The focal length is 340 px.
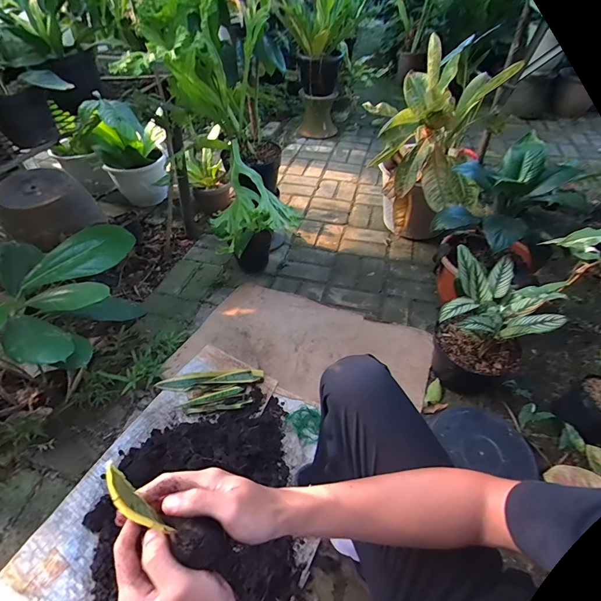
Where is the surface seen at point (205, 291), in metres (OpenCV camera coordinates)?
(-0.351, -0.033, 1.272)

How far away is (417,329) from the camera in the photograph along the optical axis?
112.4cm

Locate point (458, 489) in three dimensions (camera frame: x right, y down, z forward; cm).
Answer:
(17.3, 20.7, 37.6)

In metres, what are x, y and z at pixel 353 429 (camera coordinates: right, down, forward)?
(0.069, 0.168, 0.447)

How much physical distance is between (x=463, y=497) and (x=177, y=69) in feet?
3.50

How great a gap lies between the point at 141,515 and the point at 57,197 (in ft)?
4.10

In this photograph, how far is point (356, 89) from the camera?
2.52m

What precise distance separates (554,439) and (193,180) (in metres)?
1.56

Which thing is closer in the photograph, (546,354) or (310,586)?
(310,586)

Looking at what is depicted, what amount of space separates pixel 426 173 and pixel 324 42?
125.1cm

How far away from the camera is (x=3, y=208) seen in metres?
1.08

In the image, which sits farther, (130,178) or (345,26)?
(345,26)

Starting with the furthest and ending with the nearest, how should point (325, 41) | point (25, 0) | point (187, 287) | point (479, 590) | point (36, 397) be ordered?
point (325, 41) > point (187, 287) > point (36, 397) > point (25, 0) > point (479, 590)

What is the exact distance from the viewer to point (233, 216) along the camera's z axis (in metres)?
1.11

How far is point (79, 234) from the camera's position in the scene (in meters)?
0.92

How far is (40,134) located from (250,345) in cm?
74.4

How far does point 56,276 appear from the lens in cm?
84.9

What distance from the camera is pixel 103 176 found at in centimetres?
158.4

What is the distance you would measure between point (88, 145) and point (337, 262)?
1.27 metres

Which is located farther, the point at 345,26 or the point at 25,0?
the point at 345,26

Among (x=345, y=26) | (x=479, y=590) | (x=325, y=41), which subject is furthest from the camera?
(x=345, y=26)

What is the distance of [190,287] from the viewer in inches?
51.08

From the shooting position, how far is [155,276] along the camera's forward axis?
1354 millimetres
